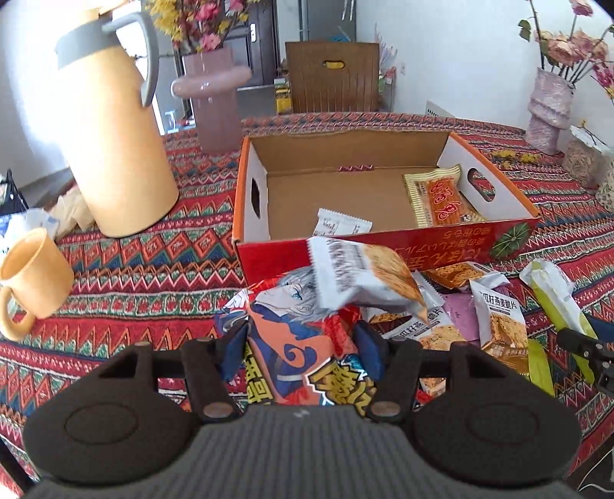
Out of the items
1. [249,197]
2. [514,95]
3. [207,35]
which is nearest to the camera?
[249,197]

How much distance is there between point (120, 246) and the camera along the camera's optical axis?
0.333 meters

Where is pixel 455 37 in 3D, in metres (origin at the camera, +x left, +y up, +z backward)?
(-0.751, 1.076, -0.951)

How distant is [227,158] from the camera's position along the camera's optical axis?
1.599ft

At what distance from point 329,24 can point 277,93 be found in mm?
1076

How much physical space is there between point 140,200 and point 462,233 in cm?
37.8

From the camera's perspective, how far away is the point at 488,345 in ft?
0.568

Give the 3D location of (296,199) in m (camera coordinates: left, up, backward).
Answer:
(0.009, 0.077, -0.384)

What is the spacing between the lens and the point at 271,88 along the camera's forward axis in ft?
12.160

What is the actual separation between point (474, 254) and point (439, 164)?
232 millimetres

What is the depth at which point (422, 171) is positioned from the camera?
433 millimetres

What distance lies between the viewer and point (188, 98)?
0.417 m

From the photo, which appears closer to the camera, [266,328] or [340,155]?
[266,328]

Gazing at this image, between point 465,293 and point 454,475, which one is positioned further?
point 465,293

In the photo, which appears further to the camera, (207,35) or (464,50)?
(464,50)

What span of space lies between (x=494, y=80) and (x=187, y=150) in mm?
1188

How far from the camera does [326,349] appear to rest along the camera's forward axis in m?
0.125

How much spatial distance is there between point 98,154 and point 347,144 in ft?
1.133

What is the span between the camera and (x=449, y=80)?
1.136 meters

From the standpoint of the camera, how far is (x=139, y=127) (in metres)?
0.283

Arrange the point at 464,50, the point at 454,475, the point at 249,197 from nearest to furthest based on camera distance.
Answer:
the point at 454,475 → the point at 249,197 → the point at 464,50

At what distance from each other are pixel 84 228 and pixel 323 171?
399mm

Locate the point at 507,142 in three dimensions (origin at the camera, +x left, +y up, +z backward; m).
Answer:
(-0.543, 0.303, -0.577)
